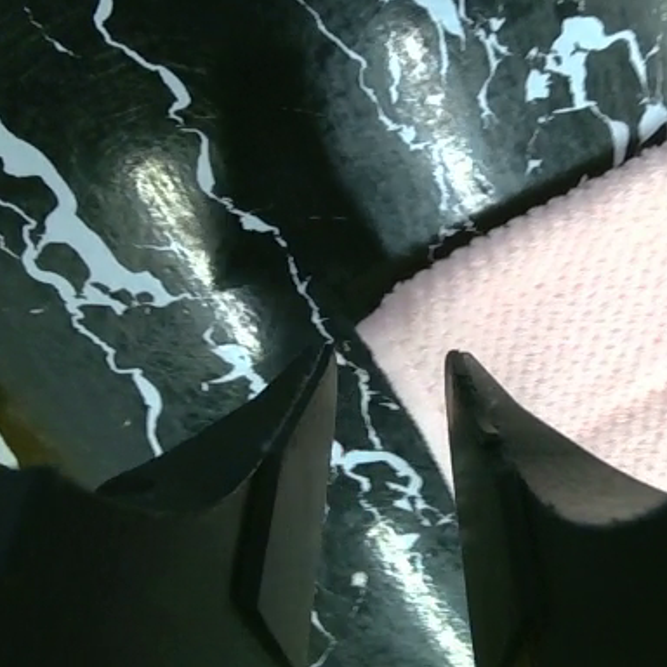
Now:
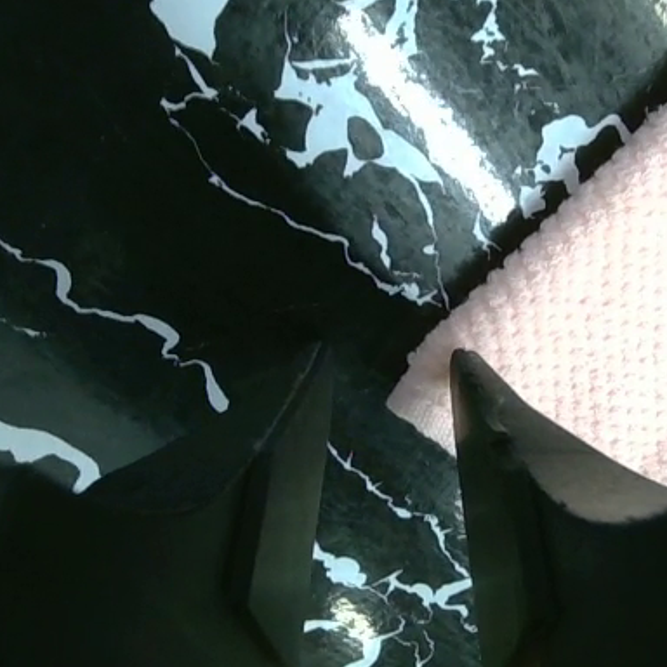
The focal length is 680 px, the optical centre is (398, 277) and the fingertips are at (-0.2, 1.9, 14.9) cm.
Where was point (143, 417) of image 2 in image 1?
[134, 167]
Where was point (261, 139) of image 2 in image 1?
out of view
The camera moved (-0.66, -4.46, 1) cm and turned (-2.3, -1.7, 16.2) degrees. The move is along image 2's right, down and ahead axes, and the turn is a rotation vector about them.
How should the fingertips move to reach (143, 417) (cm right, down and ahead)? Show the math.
In image 1: (134, 167)
Lens distortion: small
Corrected for the turn = (134, 167) rotated by (2.3, 1.7, -16.2) degrees = (132, 216)
Disparity in y = 216 - 417 = -201 px
Pixels from centre = 216 - 277 = -61 px
Depth = (focal length × move down - pixels from centre × move ahead) / disparity = (680 × (-4.46) - (-61) × 1) / (-201) = (-3032.8 - (-61)) / (-201) = -2971.8 / (-201) = 14.8 cm
Right of the camera = (x - centre x) × depth / focal length = (143 - 398) × 14.8 / 680 = -5.5 cm
Down from the camera = (y - centre y) × depth / focal length = (417 - 277) × 14.8 / 680 = 3.0 cm
From the fingertips = (right, down, depth) - fingertips = (-5.5, 3.0, 14.8) - (-0.2, 1.9, 14.9) = (-5.3, 1.1, -0.1) cm
Between the fingers? no
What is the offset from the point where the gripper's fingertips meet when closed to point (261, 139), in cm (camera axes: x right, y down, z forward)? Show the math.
In image 1: out of view, so can't triangulate
Estimated depth ≈ 13.3 cm
Right of the camera = (x - centre x) × depth / focal length = (261 - 398) × 13.3 / 680 = -2.7 cm
Down from the camera = (y - centre y) × depth / focal length = (139 - 277) × 13.3 / 680 = -2.7 cm
From the fingertips = (right, down, depth) - fingertips = (-2.7, -2.7, 13.3) - (-0.2, 1.9, 14.9) = (-2.5, -4.6, -1.6) cm
Between the fingers? no
